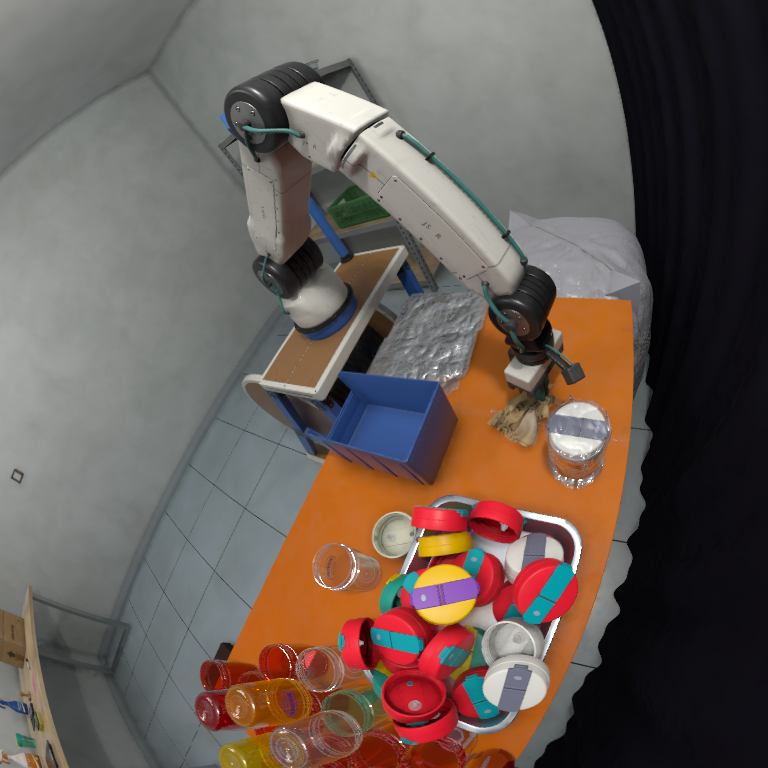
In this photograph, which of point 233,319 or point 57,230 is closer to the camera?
point 57,230

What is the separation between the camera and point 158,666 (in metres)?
1.31

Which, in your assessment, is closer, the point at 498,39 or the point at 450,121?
the point at 498,39

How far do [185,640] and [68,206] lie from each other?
2887 mm

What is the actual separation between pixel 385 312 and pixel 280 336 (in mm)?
1818

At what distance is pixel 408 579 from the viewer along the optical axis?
424 mm

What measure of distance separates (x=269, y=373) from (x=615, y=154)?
186.7cm

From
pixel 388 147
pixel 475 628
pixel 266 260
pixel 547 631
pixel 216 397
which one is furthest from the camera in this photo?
pixel 216 397

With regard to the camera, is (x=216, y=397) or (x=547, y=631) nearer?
(x=547, y=631)

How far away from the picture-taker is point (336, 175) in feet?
6.64

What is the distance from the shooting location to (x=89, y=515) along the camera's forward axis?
1.65 metres

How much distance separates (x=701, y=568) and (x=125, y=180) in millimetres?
3155

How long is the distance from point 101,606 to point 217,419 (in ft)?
6.46

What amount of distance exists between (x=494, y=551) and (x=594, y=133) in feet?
6.03

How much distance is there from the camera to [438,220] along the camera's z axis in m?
0.35

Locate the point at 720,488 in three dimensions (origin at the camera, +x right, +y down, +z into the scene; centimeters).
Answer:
(48.9, 15.2, 29.9)

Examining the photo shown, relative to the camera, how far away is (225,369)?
101.25 inches

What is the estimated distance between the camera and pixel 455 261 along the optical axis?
38.9cm

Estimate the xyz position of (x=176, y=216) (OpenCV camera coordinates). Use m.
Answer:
(-1.581, -1.276, 2.019)

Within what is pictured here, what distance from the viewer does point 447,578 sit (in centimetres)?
37.4

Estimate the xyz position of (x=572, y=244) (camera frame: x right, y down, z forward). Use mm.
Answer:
(533, -395, 798)

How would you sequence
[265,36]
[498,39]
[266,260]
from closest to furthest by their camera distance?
[266,260] → [498,39] → [265,36]

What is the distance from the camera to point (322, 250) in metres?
2.79
